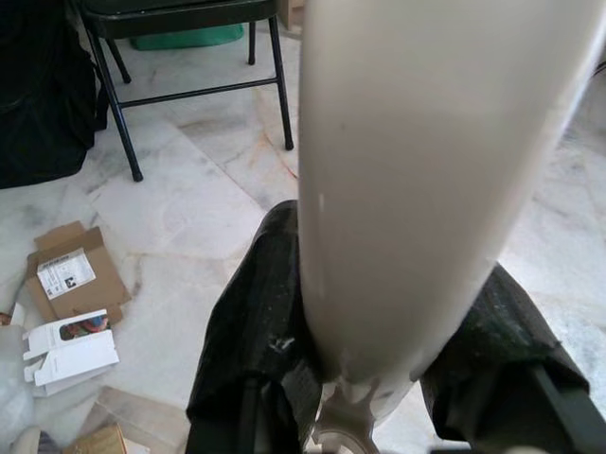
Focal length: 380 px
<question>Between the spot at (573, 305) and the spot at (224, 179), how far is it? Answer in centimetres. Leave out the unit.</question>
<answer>89.3</answer>
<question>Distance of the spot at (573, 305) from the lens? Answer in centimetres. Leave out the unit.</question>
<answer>87.5</answer>
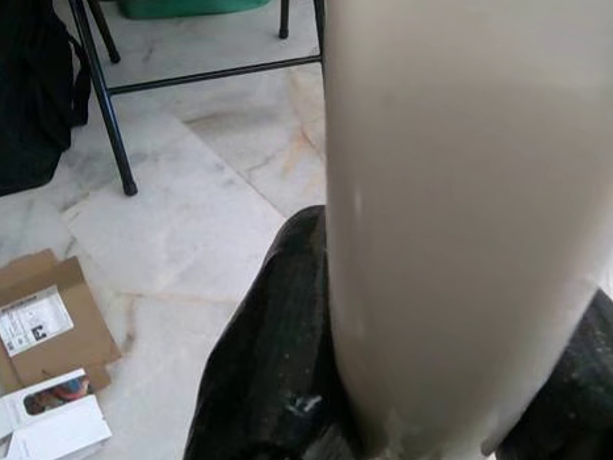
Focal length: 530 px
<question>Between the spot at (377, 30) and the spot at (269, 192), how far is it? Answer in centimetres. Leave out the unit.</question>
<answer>97.4</answer>
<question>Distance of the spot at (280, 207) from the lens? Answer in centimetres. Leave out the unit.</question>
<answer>100.4</answer>
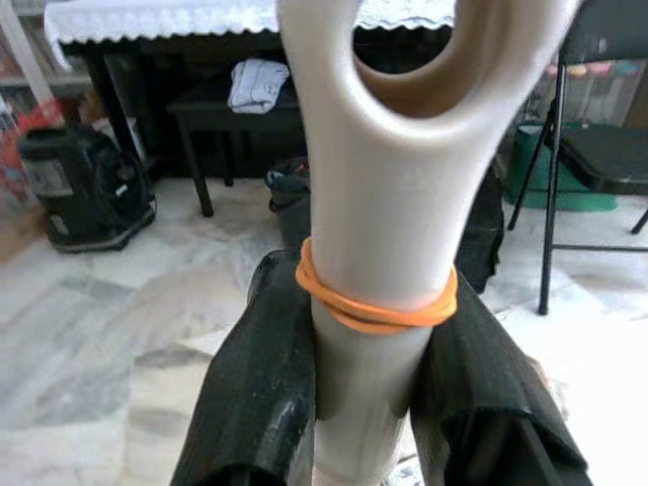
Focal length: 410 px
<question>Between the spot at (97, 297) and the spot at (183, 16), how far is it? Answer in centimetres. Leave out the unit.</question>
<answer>91.0</answer>
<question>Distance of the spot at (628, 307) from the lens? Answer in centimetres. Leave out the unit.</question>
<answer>112.3</answer>
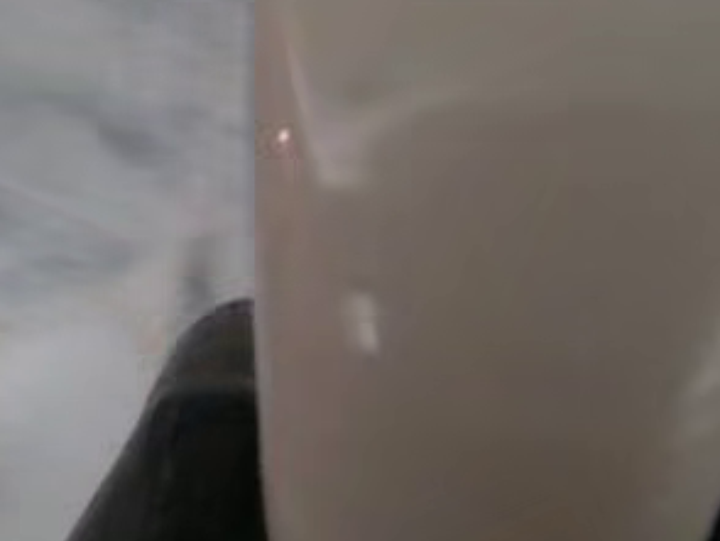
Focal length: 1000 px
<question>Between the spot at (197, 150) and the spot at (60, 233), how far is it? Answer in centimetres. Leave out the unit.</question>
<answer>10.9</answer>
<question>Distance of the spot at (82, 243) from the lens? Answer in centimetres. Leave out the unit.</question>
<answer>65.1</answer>
